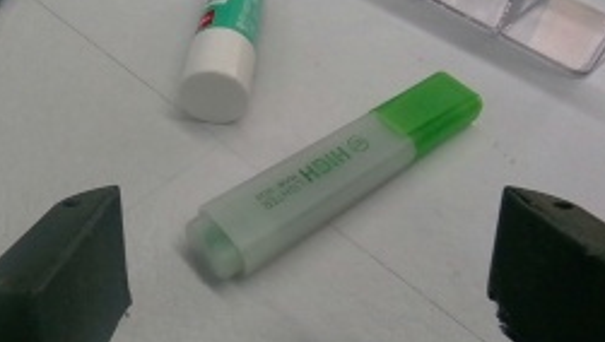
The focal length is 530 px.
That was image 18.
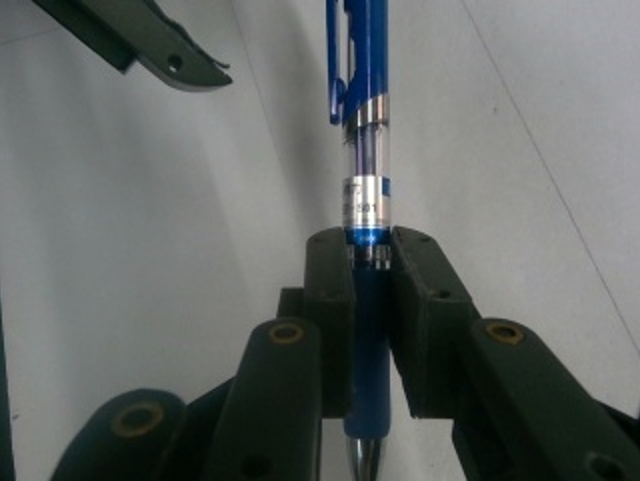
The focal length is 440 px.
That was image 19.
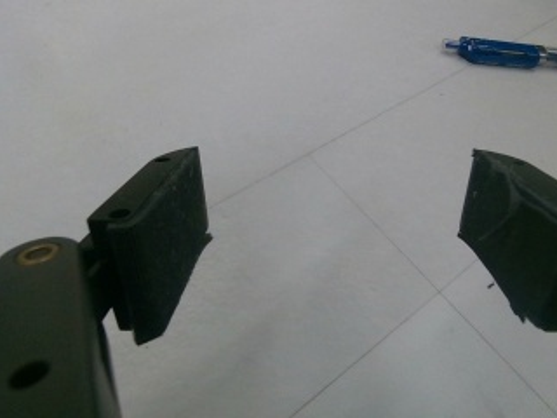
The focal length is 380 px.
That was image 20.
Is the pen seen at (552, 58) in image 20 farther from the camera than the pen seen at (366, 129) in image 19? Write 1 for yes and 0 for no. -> 1
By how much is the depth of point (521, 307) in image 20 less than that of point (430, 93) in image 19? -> 8.5 centimeters
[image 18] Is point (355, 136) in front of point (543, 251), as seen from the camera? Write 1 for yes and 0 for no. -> 0
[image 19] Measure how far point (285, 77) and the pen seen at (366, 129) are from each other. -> 9.6 centimeters
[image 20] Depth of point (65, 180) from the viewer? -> 19.1 centimeters
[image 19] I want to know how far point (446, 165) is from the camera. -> 15.9 centimeters
